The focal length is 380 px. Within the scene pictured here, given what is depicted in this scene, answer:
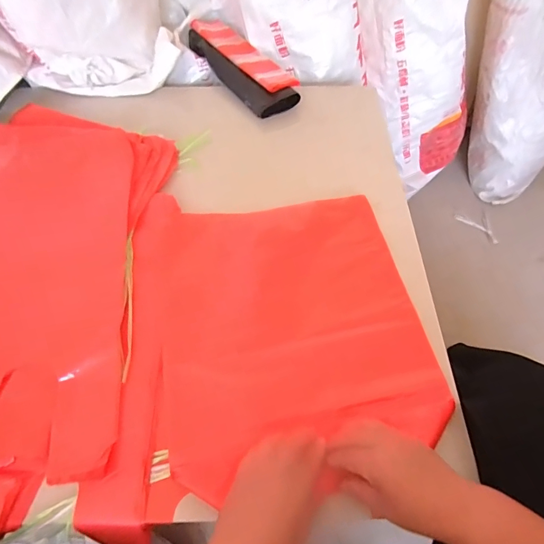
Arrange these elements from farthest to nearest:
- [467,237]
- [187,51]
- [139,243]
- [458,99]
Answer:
[467,237], [458,99], [187,51], [139,243]

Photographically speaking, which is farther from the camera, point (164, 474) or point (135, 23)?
point (135, 23)

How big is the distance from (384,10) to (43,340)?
3.022ft

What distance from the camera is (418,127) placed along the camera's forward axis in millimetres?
1002

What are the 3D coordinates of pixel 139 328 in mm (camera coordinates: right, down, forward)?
(-180, 77, 516)

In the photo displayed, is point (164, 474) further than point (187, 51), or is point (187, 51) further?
point (187, 51)

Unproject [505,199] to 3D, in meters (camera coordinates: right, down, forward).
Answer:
(0.727, -0.227, 1.178)

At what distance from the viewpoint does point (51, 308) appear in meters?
0.539

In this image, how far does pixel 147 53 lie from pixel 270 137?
33.7cm

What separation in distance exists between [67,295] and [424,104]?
0.915 m

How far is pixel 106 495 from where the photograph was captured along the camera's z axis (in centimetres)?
41.8

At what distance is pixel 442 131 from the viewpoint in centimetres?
104.4

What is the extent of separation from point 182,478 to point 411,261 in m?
0.433

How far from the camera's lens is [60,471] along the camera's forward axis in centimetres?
42.3

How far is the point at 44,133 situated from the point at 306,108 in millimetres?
486

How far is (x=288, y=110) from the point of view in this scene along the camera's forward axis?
2.463 ft

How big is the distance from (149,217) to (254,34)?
1.573 ft

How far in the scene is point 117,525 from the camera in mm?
406

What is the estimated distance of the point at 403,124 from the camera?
100.0cm

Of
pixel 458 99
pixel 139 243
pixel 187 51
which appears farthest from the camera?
pixel 458 99

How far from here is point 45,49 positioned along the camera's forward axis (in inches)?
26.76

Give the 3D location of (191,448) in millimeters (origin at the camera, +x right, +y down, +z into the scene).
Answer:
(-95, 208, 445)

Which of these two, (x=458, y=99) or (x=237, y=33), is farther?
(x=458, y=99)
